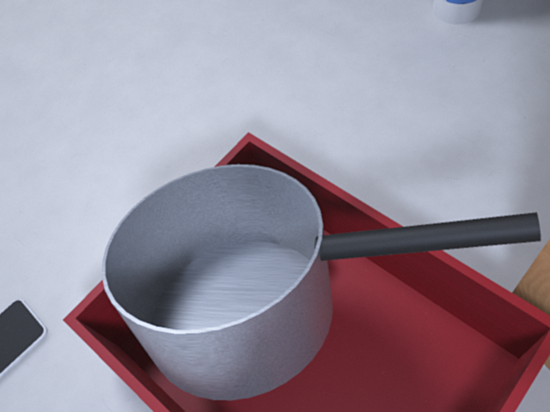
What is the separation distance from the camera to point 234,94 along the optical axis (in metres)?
0.844

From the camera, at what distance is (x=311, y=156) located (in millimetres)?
762

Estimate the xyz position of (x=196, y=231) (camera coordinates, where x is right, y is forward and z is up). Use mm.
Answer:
(-88, 586, -28)

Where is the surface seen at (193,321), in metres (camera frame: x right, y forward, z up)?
(-0.084, 0.543, -0.119)

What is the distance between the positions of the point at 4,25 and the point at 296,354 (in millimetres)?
910

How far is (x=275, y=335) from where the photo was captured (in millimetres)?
427

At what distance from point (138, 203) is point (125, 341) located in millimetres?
227

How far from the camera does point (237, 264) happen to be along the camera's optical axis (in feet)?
1.932

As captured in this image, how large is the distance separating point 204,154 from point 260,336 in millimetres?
427

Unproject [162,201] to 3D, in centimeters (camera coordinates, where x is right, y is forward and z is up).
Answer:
(-11.5, 54.1, 0.5)

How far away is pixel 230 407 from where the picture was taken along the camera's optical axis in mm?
602

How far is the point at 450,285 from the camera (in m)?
0.560

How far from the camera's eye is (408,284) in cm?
63.9

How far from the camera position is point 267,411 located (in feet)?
1.948

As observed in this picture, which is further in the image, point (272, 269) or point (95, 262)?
point (95, 262)

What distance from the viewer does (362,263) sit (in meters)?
0.666

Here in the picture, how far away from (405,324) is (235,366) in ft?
0.864

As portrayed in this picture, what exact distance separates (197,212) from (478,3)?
579mm
